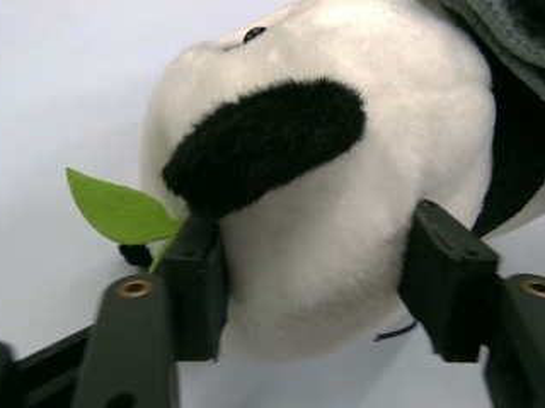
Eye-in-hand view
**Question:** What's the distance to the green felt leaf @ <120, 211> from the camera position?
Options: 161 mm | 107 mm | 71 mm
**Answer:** 107 mm

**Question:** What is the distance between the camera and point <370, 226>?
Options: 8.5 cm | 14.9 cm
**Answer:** 8.5 cm

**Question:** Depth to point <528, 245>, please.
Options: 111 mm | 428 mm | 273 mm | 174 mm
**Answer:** 273 mm

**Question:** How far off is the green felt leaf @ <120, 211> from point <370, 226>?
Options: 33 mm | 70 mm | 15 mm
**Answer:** 70 mm

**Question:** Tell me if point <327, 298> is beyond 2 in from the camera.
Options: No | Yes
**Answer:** Yes

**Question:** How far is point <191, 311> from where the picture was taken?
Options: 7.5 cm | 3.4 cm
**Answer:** 7.5 cm

